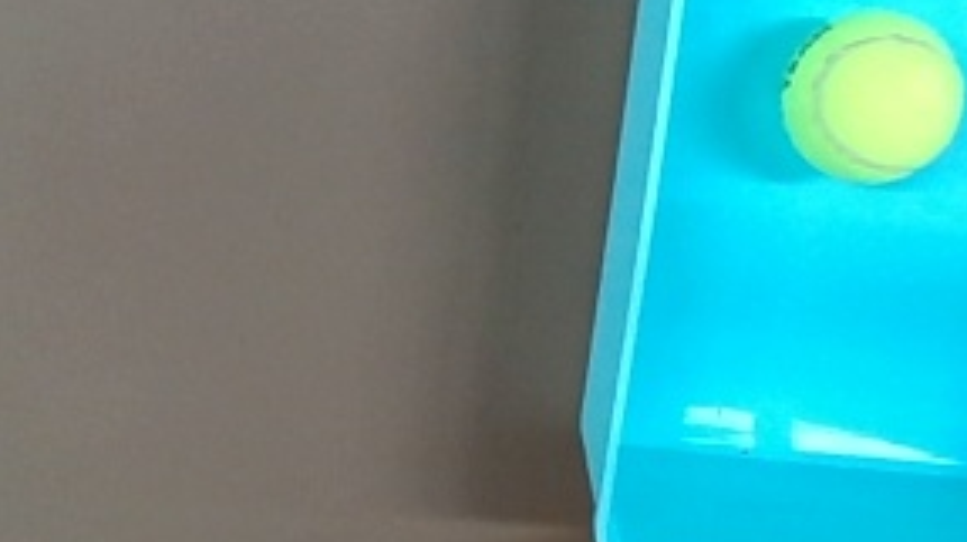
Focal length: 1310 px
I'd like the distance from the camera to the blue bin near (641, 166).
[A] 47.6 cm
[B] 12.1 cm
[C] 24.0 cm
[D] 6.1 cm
A
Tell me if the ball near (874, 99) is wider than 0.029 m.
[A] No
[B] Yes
B
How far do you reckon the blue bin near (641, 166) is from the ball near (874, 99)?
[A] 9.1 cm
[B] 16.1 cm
A
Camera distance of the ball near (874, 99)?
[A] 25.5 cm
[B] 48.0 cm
B
